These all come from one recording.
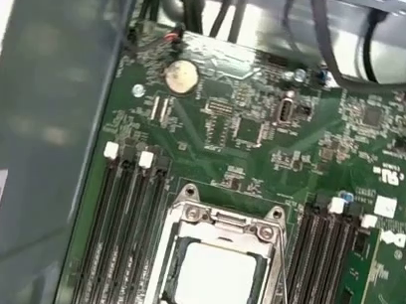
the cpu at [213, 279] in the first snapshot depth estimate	232mm.
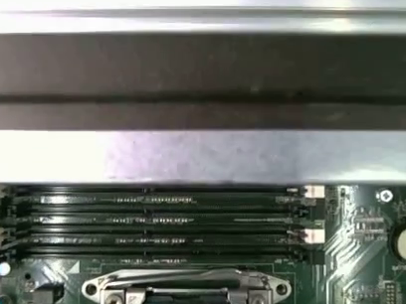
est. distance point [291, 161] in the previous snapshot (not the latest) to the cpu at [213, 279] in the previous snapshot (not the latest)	86mm.
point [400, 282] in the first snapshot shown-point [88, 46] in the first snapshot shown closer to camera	Point [88, 46] in the first snapshot shown.
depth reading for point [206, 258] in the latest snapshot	192mm.
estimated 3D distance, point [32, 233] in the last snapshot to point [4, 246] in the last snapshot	14mm.
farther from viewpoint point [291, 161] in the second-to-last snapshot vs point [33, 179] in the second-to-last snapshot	Point [291, 161] in the second-to-last snapshot.
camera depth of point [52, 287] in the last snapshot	190mm.
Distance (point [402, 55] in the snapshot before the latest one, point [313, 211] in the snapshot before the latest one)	125mm.
